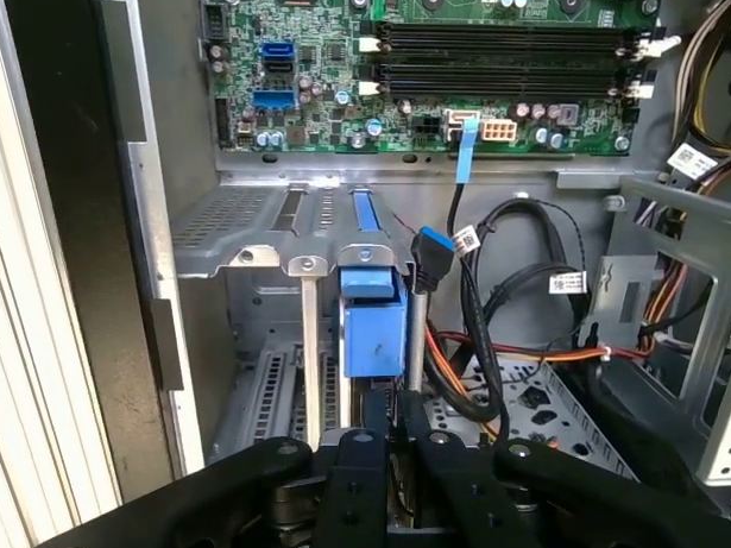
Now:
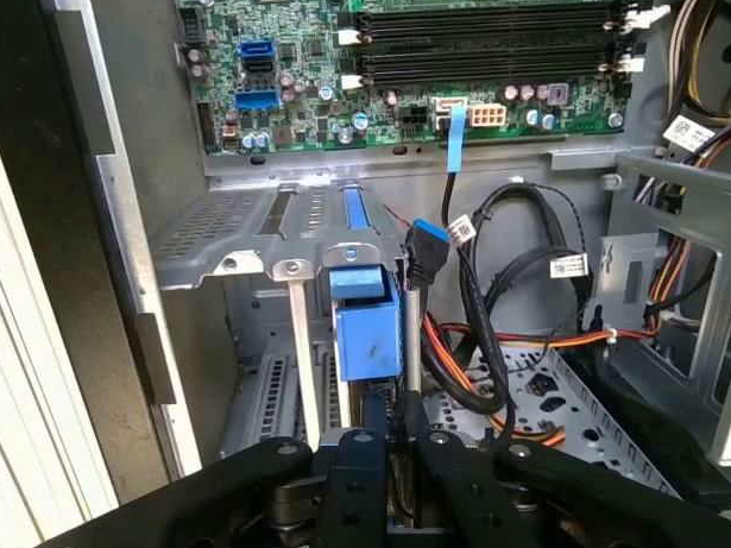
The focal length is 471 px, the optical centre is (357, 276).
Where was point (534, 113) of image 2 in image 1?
[543, 131]
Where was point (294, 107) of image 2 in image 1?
[310, 109]
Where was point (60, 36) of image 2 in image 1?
[104, 24]
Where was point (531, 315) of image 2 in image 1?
[528, 329]
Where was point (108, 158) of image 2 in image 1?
[139, 145]
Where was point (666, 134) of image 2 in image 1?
[670, 161]
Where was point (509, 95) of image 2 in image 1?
[520, 112]
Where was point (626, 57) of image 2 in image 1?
[636, 83]
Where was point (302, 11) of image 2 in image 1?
[325, 16]
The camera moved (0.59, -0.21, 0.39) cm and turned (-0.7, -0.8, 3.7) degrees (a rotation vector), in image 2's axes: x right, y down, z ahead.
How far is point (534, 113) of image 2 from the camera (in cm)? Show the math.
Match in image 1: (543, 131)
Lens distortion: small
Corrected for the turn = (543, 131) rotated by (0.7, 0.8, -3.7) degrees = (541, 112)
Disparity in x = 541 - 534 = 7 px, too small to triangulate
Depth ≈ 26.4 cm
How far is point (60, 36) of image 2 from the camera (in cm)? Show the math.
Match in image 1: (104, 24)
Lens distortion: small
Corrected for the turn = (104, 24) rotated by (0.7, 0.8, -3.7) degrees = (95, 35)
Disparity in x = 95 - 60 = 35 px
Pixels from centre = 95 - 357 = -262 px
Depth = (focal length · move right - pixels from centre · move ahead) / disparity = (471 · 0.59 - (-262) · 0.39) / 35 = (277.89 - (-102.18)) / 35 = 380.07 / 35 = 10.9 cm
